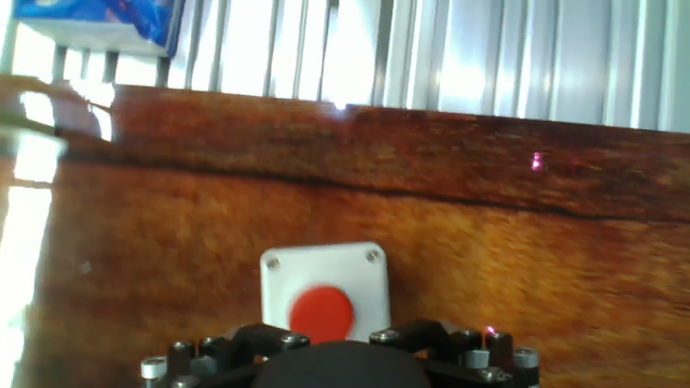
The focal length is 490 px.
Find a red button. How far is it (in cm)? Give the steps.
Pixel: (321, 314)
Endpoints: (290, 315), (353, 315)
Apparent size = 353 - 290 = 63 px
Actual size ≈ 3.2 cm
Depth = focal length * actual size / apparent size = 490 * 3.2 / 63 = 24.9 cm
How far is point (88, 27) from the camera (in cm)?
32.7
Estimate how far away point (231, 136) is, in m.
0.353
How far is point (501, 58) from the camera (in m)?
0.354
